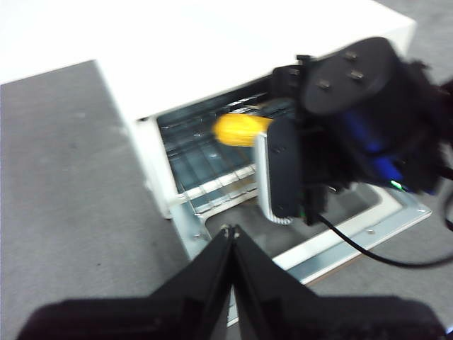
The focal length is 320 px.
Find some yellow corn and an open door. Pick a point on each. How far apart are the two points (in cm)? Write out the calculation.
Yellow corn: at (241, 129), depth ≈ 39.7 cm
Open door: at (354, 237), depth ≈ 38.2 cm
Offset in the image plane ≈ 18.6 cm
Depth offset = 39.7 - 38.2 = 1.5 cm
Total distance = sqrt(offset in the image plane^2 + depth offset^2) = sqrt(18.6^2 + 1.5^2) = 18.7 cm
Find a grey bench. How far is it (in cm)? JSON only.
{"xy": [64, 162], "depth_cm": 53.6}
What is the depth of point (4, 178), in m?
0.520
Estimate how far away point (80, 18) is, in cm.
66.9
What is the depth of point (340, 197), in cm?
46.8
